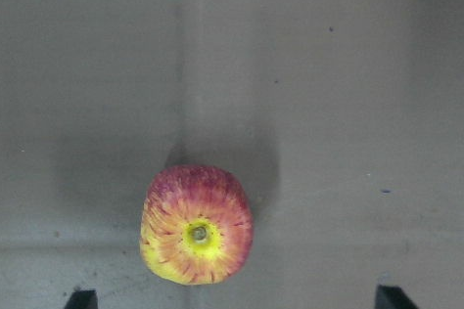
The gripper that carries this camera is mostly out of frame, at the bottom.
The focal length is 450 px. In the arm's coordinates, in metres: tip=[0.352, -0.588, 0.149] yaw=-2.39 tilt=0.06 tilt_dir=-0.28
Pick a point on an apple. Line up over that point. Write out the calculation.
Apple: at (196, 225)
Spot straight below the gripper: (228, 238)
Error right in the image ≈ -0.017 m
Error up in the image ≈ 0.006 m
Image right, in the arm's axes = (cos(yaw), sin(yaw)) = (cos(-2.39), sin(-2.39)) = (-0.731, -0.683)
Image up, in the arm's axes = (-sin(yaw), cos(yaw)) = (0.683, -0.731)
Move = error right × image right + error up × image up = -0.017 × (-0.731, -0.683) + 0.006 × (0.683, -0.731) = (0.017, 0.007) m
Target = tip + move = (0.352, -0.588) + (0.017, 0.007) = (0.369, -0.581) m
Length of the move = √(0.017² + 0.007²) = 0.018 m
Already lined up (within 0.02 m)? 0.018 < 0.02, so yes
